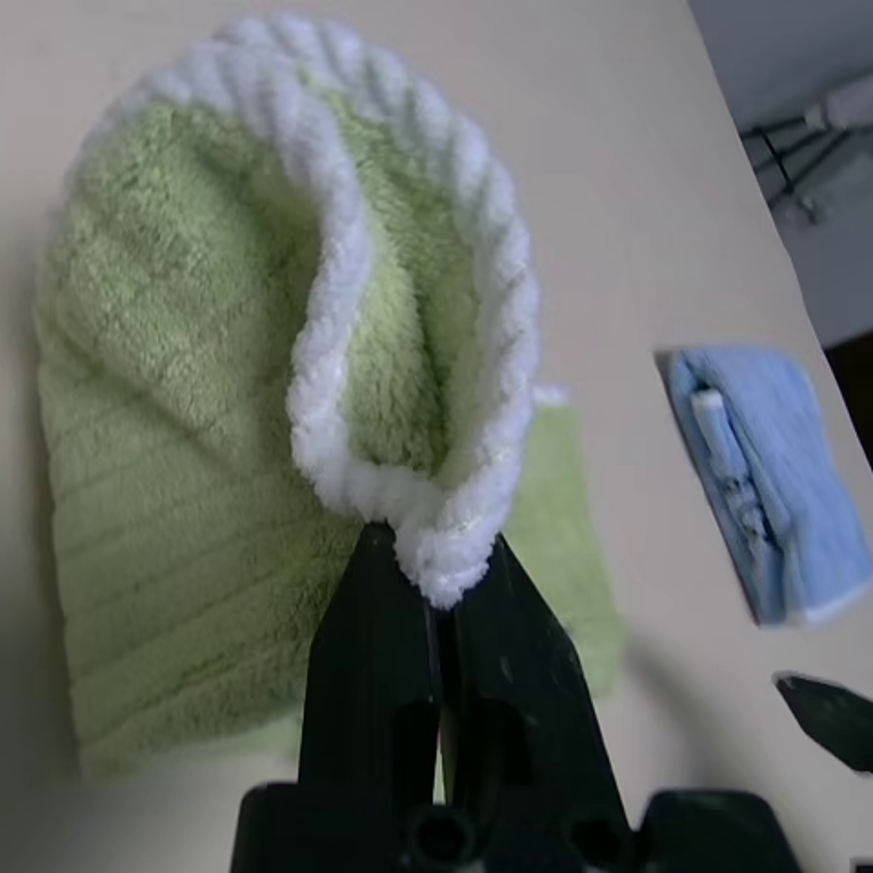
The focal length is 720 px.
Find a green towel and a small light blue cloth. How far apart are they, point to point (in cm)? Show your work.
Green towel: at (288, 304), depth ≈ 11.5 cm
Small light blue cloth: at (744, 401), depth ≈ 41.3 cm
Difference in the image plane ≈ 23.8 cm
Depth difference = 41.3 - 11.5 = 29.8 cm
Total distance = √(difference in the image plane² + depth difference²) = √(23.8² + 29.8²) = 38.1 cm
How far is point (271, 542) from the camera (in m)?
0.116
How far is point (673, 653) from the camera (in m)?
0.347
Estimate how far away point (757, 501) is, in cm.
40.7
